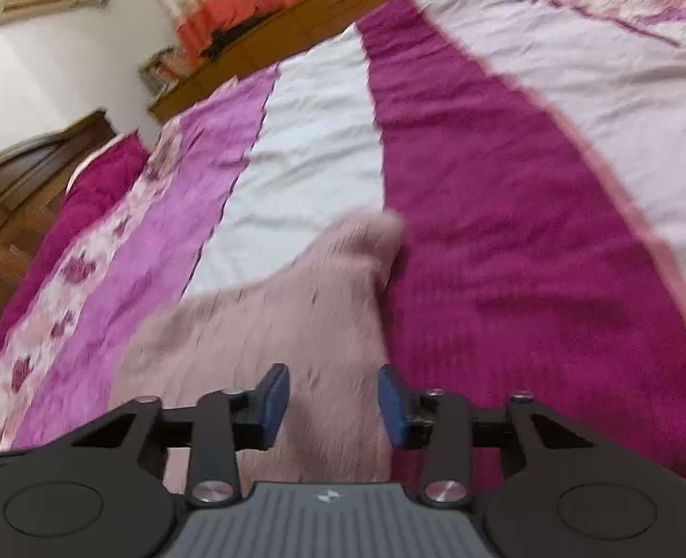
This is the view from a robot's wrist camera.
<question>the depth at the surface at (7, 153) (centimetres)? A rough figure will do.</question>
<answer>121 centimetres</answer>
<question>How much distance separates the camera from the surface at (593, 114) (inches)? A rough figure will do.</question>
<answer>11 inches</answer>
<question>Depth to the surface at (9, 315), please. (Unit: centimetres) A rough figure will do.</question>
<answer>77 centimetres</answer>
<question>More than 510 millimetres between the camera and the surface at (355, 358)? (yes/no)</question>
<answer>no</answer>
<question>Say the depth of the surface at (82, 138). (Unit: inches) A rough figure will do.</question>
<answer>67 inches</answer>
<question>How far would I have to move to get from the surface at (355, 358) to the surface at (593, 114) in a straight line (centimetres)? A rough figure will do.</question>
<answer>30 centimetres</answer>
